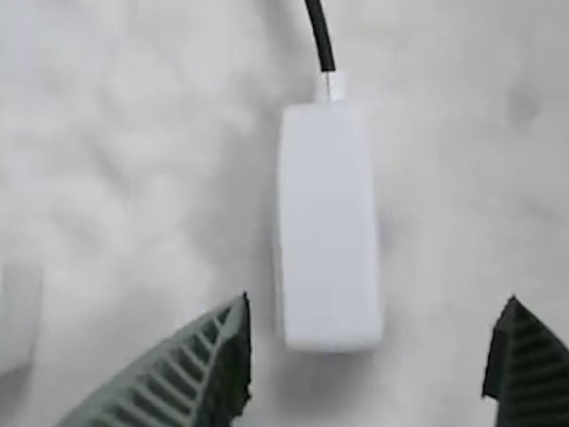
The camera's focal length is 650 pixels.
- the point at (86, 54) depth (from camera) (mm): 176
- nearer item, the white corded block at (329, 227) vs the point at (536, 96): white corded block at (329, 227)
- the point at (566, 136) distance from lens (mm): 157
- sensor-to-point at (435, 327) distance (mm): 160
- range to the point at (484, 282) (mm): 159
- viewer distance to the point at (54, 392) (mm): 174
